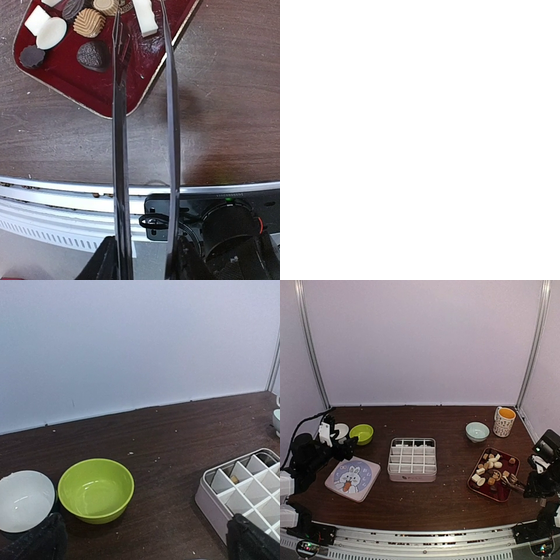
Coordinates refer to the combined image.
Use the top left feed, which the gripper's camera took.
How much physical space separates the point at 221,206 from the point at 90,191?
0.530ft

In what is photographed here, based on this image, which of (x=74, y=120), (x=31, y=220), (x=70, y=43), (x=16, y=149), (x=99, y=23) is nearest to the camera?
(x=99, y=23)

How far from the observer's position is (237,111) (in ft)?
0.606

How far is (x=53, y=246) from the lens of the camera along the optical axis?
294mm

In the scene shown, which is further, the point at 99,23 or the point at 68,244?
the point at 68,244

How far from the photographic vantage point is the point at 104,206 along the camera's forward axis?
0.245 m

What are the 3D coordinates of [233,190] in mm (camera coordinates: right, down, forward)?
(110, 60, 211)

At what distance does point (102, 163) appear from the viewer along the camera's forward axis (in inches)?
8.96

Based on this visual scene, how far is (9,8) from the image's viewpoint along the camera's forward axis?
0.184 metres

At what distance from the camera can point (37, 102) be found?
0.715 ft

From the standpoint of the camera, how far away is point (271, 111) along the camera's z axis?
17.8cm

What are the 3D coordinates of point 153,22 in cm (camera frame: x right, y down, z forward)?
(1.2, -10.4, 15.3)

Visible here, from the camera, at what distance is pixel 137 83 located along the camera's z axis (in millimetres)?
190

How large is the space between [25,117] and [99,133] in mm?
107

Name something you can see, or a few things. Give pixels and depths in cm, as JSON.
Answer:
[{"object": "dark heart", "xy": [93, 55], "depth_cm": 17.3}, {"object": "tray", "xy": [69, 81], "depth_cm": 20.0}]

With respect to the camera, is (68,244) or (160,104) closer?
(160,104)

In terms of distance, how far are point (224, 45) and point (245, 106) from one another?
0.216 feet

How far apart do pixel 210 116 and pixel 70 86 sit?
15.0 centimetres
